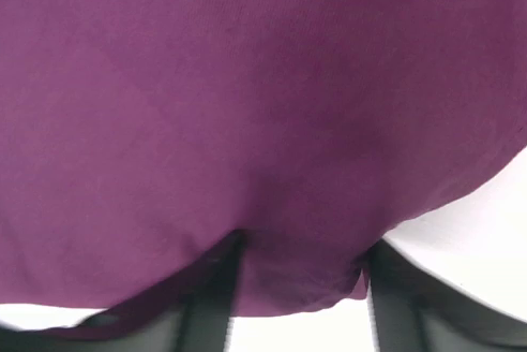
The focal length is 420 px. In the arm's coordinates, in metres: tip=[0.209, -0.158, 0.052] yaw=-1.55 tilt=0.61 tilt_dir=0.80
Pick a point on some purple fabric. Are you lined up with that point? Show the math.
Purple fabric: at (171, 86)
Going straight down, the gripper lands at: (302, 243)
Offset right in the picture ≈ -0.039 m
Offset up in the picture ≈ 0.054 m
Picture right, in the arm's axes = (cos(yaw), sin(yaw)) = (cos(-1.55), sin(-1.55)) = (0.021, -1.000)
Picture up, in the arm's axes = (-sin(yaw), cos(yaw)) = (1.000, 0.021)
Move = offset right × picture right + offset up × picture up = -0.039 × (0.021, -1.000) + 0.054 × (1.000, 0.021) = (0.053, 0.040) m
Goal = tip + move = (0.209, -0.158) + (0.053, 0.040) = (0.262, -0.118) m
Distance to move = √(0.053² + 0.040²) = 0.066 m
Lined up (within 0.02 m)? 0.066 ≥ 0.02, so no
